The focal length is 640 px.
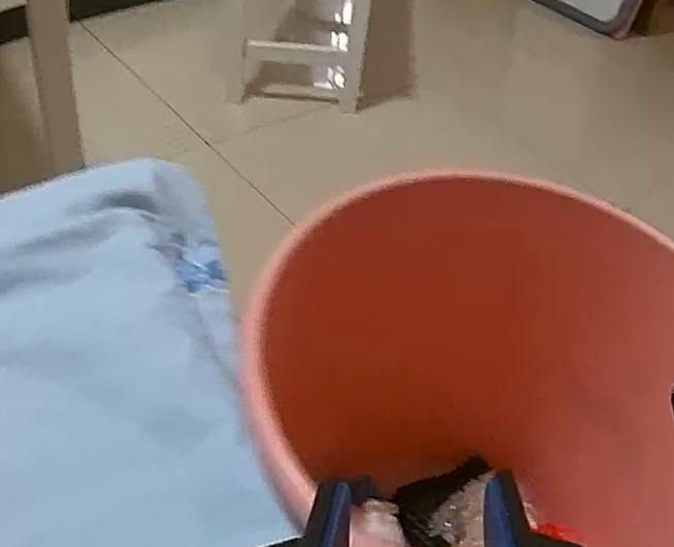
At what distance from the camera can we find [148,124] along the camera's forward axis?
4.304 ft

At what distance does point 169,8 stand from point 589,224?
184.0cm

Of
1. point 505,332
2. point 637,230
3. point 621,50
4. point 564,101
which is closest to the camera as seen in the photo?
point 637,230

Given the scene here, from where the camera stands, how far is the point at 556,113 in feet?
5.04

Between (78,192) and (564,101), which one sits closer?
(78,192)

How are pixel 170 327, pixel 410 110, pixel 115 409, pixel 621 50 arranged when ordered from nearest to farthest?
pixel 115 409 → pixel 170 327 → pixel 410 110 → pixel 621 50

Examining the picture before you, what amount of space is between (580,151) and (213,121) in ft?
2.76

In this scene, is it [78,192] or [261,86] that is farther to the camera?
[261,86]

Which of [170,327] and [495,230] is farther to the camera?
[495,230]

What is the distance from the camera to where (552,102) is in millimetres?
1573

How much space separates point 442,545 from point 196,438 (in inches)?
8.33

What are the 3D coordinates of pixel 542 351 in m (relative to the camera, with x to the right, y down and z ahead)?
(0.116, 0.044, 0.345)

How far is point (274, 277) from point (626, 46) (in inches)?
87.58

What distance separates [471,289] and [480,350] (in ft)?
0.15

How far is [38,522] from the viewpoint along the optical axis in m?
0.19

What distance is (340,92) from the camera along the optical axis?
136.9 centimetres

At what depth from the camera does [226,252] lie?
1034 mm

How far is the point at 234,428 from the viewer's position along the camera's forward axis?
0.704 ft

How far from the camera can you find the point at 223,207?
1119 millimetres

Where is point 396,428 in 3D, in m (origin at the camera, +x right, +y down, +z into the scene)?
(0.036, 0.096, 0.384)

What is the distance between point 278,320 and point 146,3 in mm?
1923

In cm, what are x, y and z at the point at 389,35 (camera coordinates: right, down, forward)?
(14.0, -70.4, 178.0)

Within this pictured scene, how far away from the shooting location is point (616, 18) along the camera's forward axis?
78.97 inches
